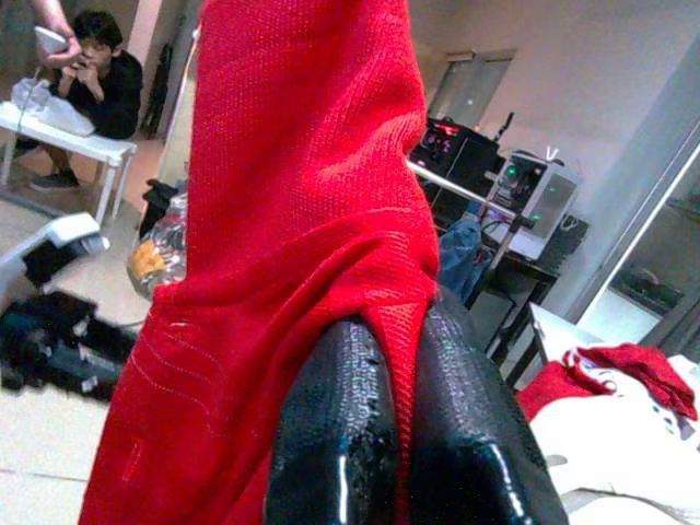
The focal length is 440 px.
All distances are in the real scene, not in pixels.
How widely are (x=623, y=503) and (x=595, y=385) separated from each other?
0.33m

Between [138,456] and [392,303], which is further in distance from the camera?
[138,456]

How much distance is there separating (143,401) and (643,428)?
2.146ft

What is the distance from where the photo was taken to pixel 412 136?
0.10 metres

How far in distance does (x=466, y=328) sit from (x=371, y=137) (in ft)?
0.16

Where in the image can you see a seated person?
(98, 77)

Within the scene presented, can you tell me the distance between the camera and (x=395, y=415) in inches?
2.38

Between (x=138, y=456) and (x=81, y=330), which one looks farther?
(x=81, y=330)

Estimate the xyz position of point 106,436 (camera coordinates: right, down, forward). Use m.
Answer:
(-0.075, 0.054, 0.134)

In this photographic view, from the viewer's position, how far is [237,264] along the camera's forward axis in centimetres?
11.3

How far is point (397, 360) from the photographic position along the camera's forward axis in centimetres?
6.5

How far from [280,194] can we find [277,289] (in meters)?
0.02

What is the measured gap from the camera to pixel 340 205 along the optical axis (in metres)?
0.09

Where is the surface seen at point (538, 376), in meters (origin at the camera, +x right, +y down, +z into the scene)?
(0.336, 0.206, 0.788)

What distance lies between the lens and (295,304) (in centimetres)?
8.3

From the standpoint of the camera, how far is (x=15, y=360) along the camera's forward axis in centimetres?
27.5

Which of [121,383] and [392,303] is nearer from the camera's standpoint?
[392,303]

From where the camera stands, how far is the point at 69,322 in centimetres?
29.4
